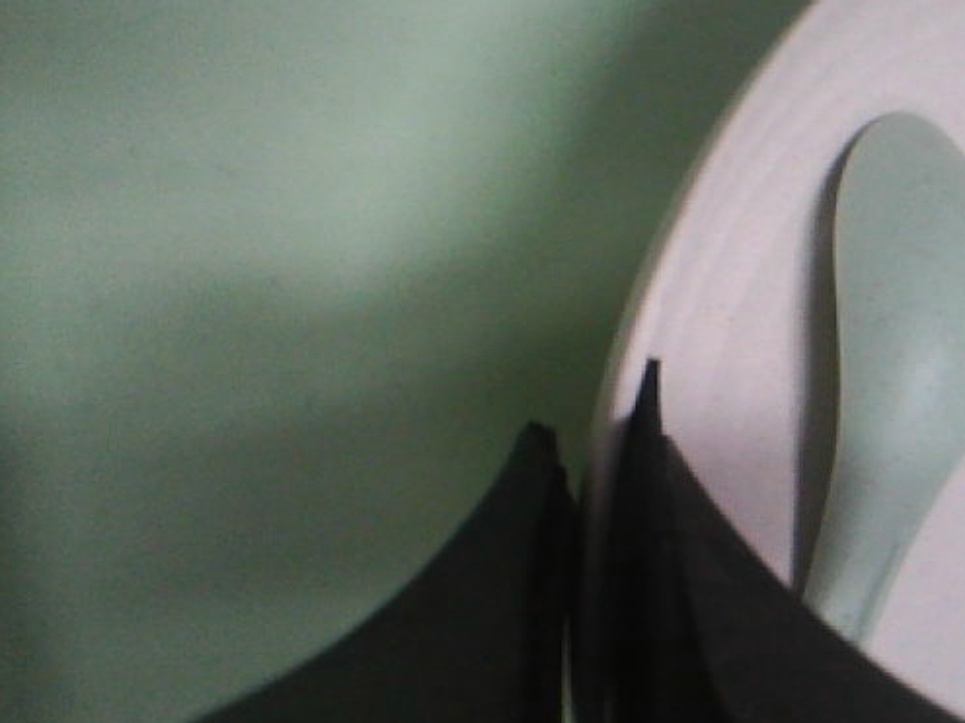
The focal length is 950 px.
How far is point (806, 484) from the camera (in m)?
0.167
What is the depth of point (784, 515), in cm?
16.4
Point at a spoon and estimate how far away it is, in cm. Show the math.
Location: (919, 234)
Edges: (897, 567), (933, 124)
Size in the image = √((933 - 897)² + (567 - 124)²) = 444 px
Real size ≈ 8.0 cm
Distance from the camera = focal length × real size / size in the image = 950 × 8.0 / 444 = 17.1 cm
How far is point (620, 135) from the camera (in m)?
0.180
